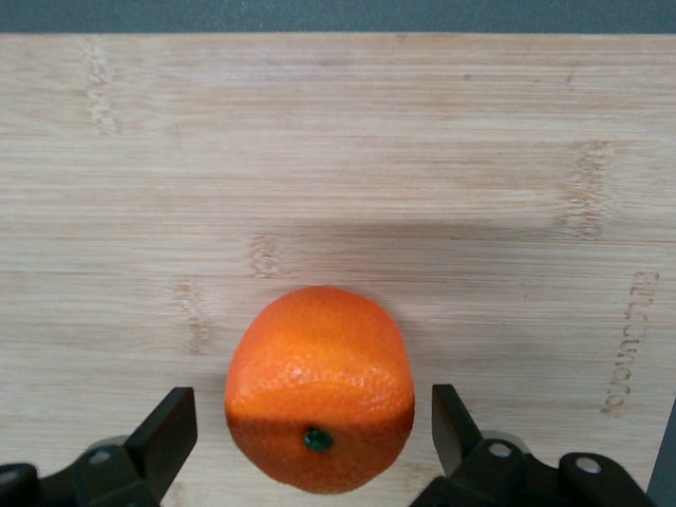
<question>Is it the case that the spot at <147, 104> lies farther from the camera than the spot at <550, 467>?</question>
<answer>yes</answer>
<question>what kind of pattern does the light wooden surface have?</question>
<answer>fine wood grain streaks with some darker patches</answer>
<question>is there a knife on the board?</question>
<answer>no, there's no knife</answer>
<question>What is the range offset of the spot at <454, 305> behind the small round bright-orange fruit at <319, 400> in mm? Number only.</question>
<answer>48</answer>
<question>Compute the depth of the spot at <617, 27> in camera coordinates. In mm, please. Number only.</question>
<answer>143</answer>
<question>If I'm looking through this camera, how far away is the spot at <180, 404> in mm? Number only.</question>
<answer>138</answer>
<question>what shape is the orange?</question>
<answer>it's roundish, like a slightly lumpy ball.</answer>
